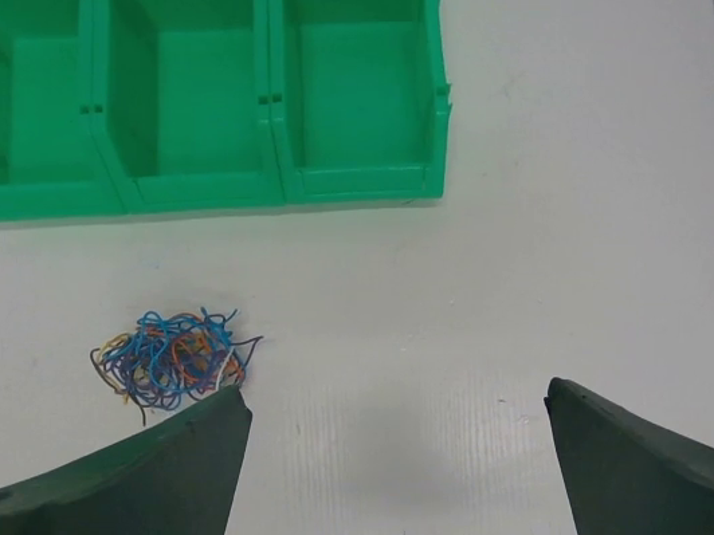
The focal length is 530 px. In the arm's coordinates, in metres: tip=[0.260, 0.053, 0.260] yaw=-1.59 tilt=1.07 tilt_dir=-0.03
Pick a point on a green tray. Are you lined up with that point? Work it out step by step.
Green tray: pixel (118, 106)
Where the gripper would land, going straight down: (395, 414)
Gap right in the image ≈ -0.196 m
Gap up in the image ≈ 0.212 m
Image right, in the arm's axes = (cos(yaw), sin(yaw)) = (cos(-1.59), sin(-1.59)) = (-0.019, -1.000)
Image up, in the arm's axes = (-sin(yaw), cos(yaw)) = (1.000, -0.019)
Move = gap right × image right + gap up × image up = -0.196 × (-0.019, -1.000) + 0.212 × (1.000, -0.019) = (0.216, 0.192) m
New position = tip + move = (0.260, 0.053) + (0.216, 0.192) = (0.476, 0.245) m
Length of the move = √(0.216² + 0.192²) = 0.289 m
Lined up (within 0.02 m)? 0.289 ≥ 0.02, so no
